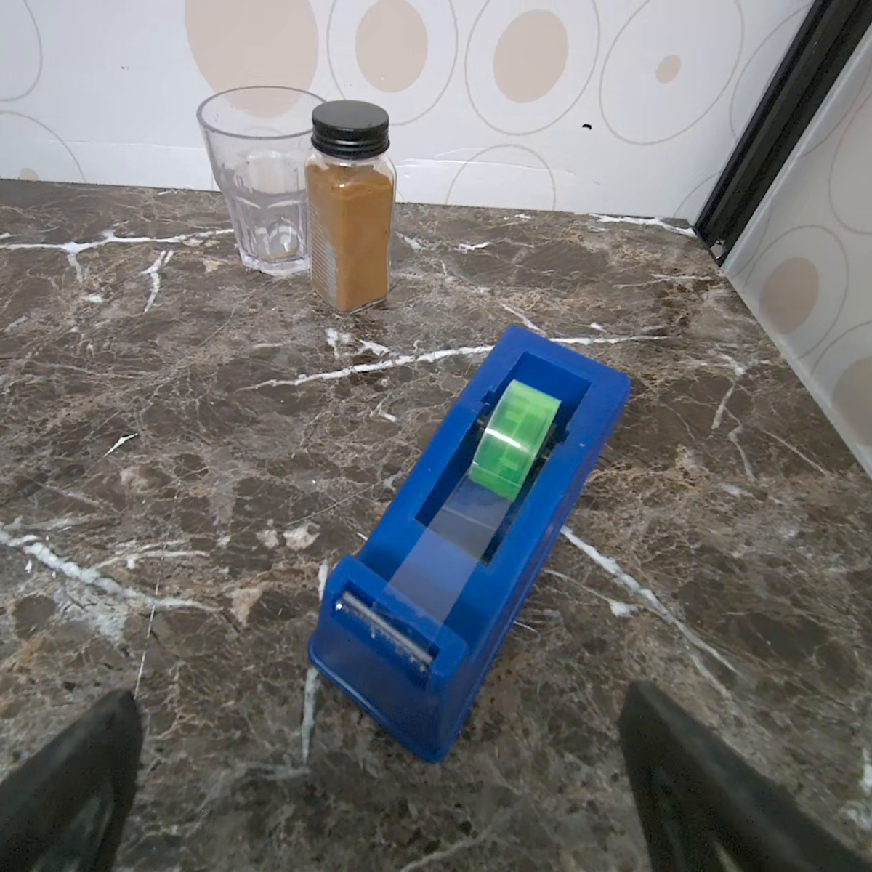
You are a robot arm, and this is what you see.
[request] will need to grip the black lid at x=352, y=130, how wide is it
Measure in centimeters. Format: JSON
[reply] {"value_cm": 3.9}
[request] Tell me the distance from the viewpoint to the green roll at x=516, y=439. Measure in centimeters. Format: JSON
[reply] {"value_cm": 17.3}
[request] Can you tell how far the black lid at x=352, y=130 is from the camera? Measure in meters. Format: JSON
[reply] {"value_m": 0.252}
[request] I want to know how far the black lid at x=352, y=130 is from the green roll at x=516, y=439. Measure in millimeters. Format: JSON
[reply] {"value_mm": 179}
